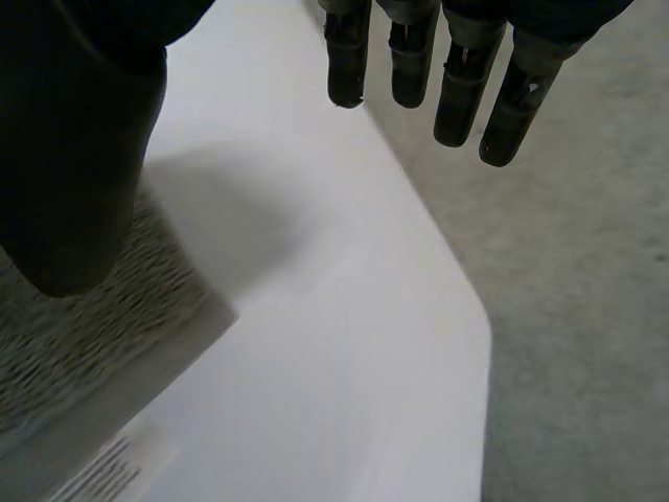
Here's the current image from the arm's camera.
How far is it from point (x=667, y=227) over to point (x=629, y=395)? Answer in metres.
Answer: 0.25 m
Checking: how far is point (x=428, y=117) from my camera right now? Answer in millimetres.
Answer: 545 mm
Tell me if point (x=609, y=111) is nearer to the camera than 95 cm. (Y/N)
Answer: Y
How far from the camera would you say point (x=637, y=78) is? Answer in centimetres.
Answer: 44 cm
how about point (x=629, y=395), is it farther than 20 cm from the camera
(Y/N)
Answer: Y
